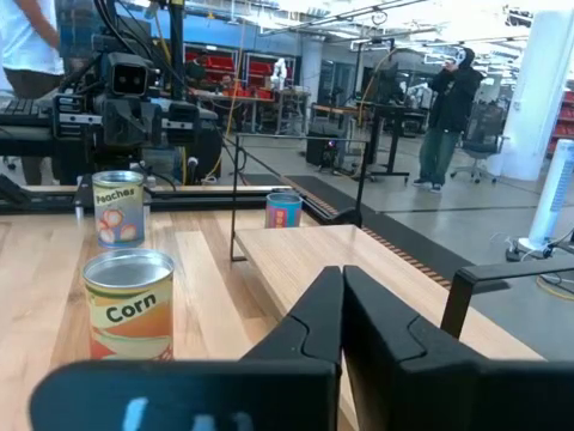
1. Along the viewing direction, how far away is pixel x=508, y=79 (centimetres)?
approximately 491.8 centimetres
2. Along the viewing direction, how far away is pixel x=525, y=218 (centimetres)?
approximately 364.6 centimetres
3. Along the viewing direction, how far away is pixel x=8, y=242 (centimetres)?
approximately 54.5 centimetres
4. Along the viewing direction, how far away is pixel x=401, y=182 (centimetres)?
approximately 462.4 centimetres
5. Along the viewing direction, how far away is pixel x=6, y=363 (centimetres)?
approximately 33.3 centimetres
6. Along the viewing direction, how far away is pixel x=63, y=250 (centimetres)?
approximately 53.7 centimetres
